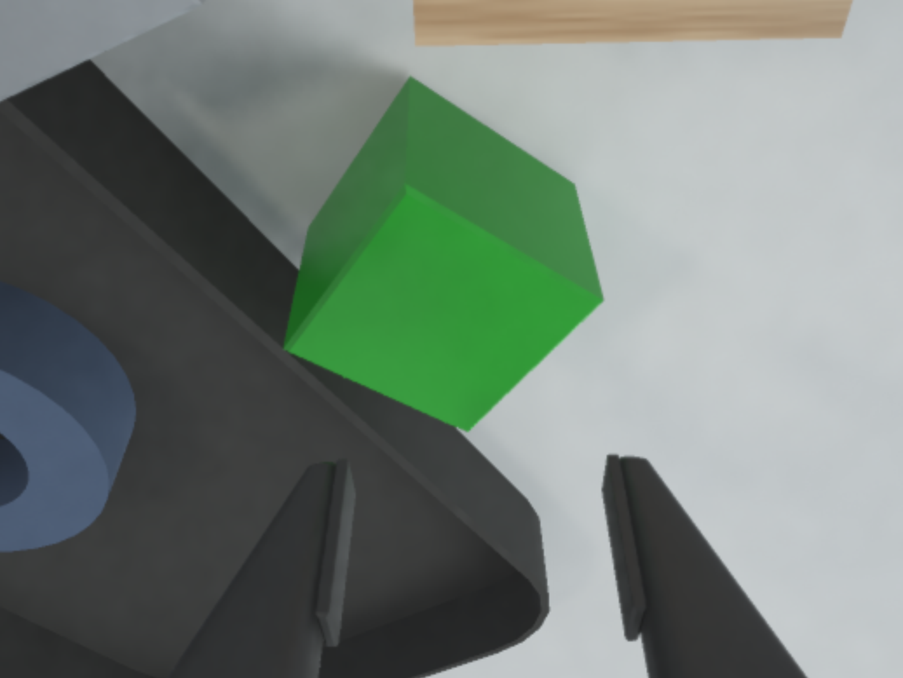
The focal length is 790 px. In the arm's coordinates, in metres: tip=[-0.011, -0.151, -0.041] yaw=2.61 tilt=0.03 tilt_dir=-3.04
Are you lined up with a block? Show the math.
Block: pixel (441, 264)
Going straight down, the gripper lands at: (470, 338)
Offset right in the picture ≈ -0.003 m
Offset up in the picture ≈ 0.013 m
Picture right, in the arm's axes = (cos(yaw), sin(yaw)) = (cos(2.61), sin(2.61)) = (-0.862, 0.507)
Picture up, in the arm's axes = (-sin(yaw), cos(yaw)) = (-0.507, -0.862)
Move = offset right × picture right + offset up × picture up = -0.003 × (-0.862, 0.507) + 0.013 × (-0.507, -0.862) = (-0.004, -0.013) m
New position = tip + move = (-0.011, -0.151) + (-0.004, -0.013) = (-0.015, -0.164) m
Distance to move = √((-0.004)² + (-0.013)²) = 0.014 m
Lined up (within 0.02 m)? 0.014 < 0.02, so yes
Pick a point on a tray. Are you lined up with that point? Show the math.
Tray: pixel (190, 429)
Going straight down, the gripper lands at: (470, 338)
Offset right in the picture ≈ -0.061 m
Offset up in the picture ≈ -0.051 m
Picture right, in the arm's axes = (cos(yaw), sin(yaw)) = (cos(2.61), sin(2.61)) = (-0.862, 0.507)
Picture up, in the arm's axes = (-sin(yaw), cos(yaw)) = (-0.507, -0.862)
Move = offset right × picture right + offset up × picture up = -0.061 × (-0.862, 0.507) + (-0.051) × (-0.507, -0.862) = (0.078, 0.013) m
New position = tip + move = (-0.011, -0.151) + (0.078, 0.013) = (0.067, -0.138) m
Distance to move = √(0.078² + 0.013²) = 0.079 m
Lined up (within 0.02 m)? 0.079 ≥ 0.02, so no
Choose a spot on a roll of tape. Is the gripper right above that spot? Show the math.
Roll of tape: pixel (25, 396)
Going straight down, the gripper lands at: (470, 338)
Offset right in the picture ≈ -0.077 m
Offset up in the picture ≈ -0.020 m
Picture right, in the arm's axes = (cos(yaw), sin(yaw)) = (cos(2.61), sin(2.61)) = (-0.862, 0.507)
Picture up, in the arm's axes = (-sin(yaw), cos(yaw)) = (-0.507, -0.862)
Move = offset right × picture right + offset up × picture up = -0.077 × (-0.862, 0.507) + (-0.020) × (-0.507, -0.862) = (0.077, -0.022) m
New position = tip + move = (-0.011, -0.151) + (0.077, -0.022) = (0.066, -0.173) m
Distance to move = √(0.077² + (-0.022)²) = 0.080 m
Lined up (within 0.02 m)? 0.080 ≥ 0.02, so no
